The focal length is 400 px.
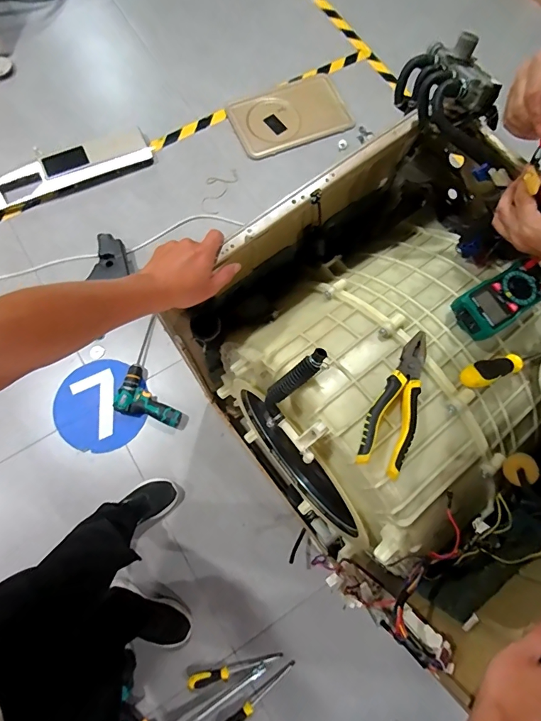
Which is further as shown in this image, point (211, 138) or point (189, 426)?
point (211, 138)

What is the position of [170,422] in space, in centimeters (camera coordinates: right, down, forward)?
(-30.2, 18.8, 121.0)

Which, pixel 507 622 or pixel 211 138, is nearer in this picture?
pixel 507 622

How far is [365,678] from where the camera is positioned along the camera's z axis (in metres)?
1.094

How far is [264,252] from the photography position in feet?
2.061

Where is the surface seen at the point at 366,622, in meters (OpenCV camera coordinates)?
(0.278, 0.757, 1.156)

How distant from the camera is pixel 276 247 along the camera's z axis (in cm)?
64.8

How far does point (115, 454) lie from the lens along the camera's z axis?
1215mm

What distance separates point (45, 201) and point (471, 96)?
140.1cm

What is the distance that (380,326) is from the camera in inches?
21.87

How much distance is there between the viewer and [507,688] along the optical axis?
0.359m

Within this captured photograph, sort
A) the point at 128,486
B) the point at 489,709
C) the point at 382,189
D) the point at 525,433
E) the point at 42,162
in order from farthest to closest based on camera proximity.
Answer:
the point at 42,162
the point at 128,486
the point at 382,189
the point at 525,433
the point at 489,709

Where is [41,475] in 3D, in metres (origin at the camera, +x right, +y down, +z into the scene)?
(-0.686, 0.345, 1.196)

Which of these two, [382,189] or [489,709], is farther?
[382,189]

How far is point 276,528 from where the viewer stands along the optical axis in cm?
116.8

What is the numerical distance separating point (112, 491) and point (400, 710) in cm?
96.5

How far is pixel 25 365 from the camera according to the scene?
29.8 centimetres

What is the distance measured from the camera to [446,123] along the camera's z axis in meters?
0.559

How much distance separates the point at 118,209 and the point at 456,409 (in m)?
1.364

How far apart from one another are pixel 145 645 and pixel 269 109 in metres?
1.815

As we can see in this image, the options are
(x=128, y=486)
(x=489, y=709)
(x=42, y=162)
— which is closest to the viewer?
(x=489, y=709)

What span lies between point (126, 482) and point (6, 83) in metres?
1.561

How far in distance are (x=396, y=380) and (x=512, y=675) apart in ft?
1.003
